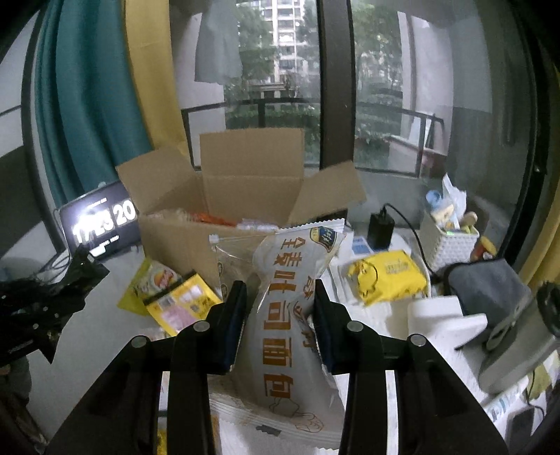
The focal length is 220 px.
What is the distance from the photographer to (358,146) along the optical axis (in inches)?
17.47

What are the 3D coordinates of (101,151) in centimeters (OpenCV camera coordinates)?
(-44.3, -19.7, 38.1)

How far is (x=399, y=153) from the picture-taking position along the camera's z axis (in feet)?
1.442

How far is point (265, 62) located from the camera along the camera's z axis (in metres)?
0.391

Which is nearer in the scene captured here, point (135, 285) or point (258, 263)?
point (258, 263)

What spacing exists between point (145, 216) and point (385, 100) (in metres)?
0.548

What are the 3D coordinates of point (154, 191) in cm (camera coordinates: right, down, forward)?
(-24.9, -7.7, 38.1)

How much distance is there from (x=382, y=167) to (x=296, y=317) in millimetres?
490

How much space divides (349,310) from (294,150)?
1.117 feet

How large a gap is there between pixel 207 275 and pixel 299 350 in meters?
0.280

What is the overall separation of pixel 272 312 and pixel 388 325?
0.272m

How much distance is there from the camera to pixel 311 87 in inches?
16.23

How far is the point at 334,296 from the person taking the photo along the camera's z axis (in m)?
0.338

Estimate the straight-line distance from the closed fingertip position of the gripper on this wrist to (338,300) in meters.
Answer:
0.237

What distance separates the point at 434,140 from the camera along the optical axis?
0.404 meters

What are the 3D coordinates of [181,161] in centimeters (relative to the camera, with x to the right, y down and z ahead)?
(-23.8, -16.9, 47.8)

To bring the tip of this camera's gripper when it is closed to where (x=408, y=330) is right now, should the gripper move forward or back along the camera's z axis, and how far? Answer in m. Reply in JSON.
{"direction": "forward", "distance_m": 0.103}

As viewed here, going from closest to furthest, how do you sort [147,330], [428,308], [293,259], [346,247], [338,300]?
[293,259], [428,308], [147,330], [338,300], [346,247]

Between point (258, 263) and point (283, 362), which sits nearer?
point (283, 362)

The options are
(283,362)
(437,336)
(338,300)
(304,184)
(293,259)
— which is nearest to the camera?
(283,362)

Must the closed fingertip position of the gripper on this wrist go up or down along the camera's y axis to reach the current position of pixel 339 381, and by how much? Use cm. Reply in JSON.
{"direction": "down", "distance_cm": 15.1}

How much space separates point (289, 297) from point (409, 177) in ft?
1.735

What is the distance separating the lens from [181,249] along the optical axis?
0.322 meters

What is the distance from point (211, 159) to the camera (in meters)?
0.500

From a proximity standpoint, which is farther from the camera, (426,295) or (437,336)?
(426,295)

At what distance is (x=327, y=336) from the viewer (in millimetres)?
75

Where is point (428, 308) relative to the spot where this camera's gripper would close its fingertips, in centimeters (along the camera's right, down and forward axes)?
(19.8, 6.9, 8.9)
